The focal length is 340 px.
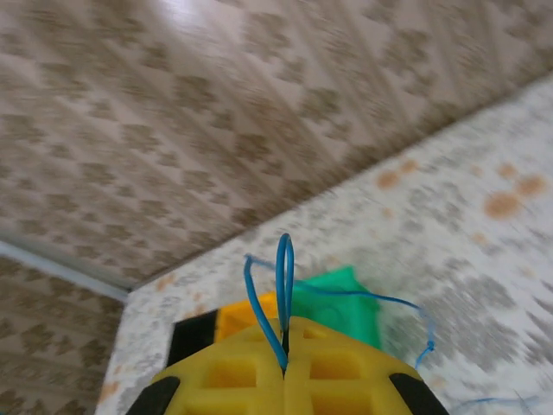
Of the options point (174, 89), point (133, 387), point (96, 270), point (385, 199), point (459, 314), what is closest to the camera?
point (459, 314)

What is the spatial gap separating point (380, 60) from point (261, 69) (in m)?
0.171

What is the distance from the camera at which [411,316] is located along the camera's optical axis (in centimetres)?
43.3

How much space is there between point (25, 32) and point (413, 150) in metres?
0.599

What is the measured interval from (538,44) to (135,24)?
546 millimetres

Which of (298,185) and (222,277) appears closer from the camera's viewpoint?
(298,185)

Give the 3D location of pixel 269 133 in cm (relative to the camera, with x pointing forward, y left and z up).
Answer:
(57.7, 1.7, 12.6)

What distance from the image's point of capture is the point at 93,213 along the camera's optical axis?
2.446 feet

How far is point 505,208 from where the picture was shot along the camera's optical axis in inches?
16.90

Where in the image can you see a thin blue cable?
(284, 268)

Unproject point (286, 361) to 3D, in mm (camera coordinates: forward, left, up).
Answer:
(68, -1, -31)

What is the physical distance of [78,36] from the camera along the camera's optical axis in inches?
17.80

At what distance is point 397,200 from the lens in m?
0.542

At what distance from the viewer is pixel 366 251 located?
20.76 inches

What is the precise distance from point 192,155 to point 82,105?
188mm

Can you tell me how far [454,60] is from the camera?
476 mm

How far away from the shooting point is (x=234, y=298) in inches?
26.07

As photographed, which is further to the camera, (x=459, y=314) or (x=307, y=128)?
(x=307, y=128)
